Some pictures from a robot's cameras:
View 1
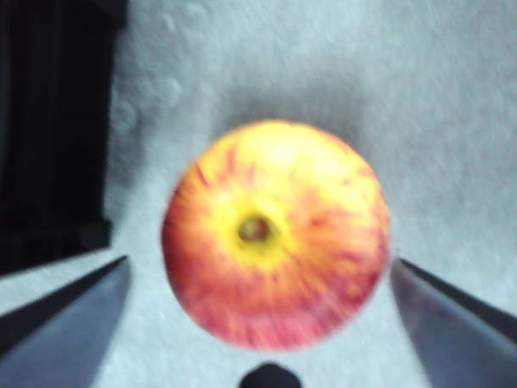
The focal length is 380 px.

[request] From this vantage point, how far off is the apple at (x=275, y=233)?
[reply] 10.4 centimetres
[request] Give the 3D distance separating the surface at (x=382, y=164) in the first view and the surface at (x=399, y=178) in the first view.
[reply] 1.0 centimetres
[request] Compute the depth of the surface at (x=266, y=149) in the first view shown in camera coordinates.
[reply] 10.6 centimetres
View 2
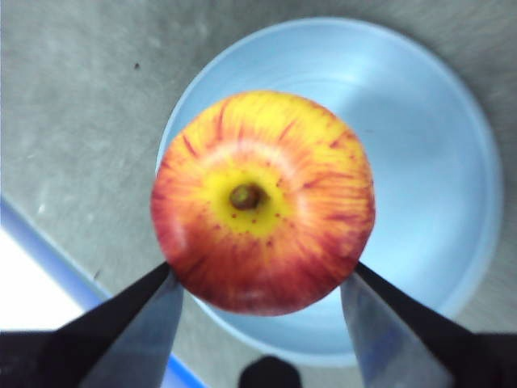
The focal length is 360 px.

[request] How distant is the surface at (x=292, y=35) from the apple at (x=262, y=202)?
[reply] 14.6 centimetres
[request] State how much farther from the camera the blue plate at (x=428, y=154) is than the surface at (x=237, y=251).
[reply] 11.2 centimetres
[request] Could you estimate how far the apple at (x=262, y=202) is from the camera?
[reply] 10.0 centimetres
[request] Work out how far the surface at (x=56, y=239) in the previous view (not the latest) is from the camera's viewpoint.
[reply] 14.6 centimetres
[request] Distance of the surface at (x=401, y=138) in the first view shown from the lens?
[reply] 16.1 centimetres
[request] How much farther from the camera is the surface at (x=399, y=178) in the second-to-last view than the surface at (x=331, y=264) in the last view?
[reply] 6.4 centimetres
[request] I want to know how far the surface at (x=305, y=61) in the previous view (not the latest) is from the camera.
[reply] 16.8 centimetres
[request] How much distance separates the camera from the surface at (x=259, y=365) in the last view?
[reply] 25.2 centimetres
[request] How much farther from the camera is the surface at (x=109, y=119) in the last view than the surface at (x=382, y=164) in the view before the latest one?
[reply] 11.3 centimetres
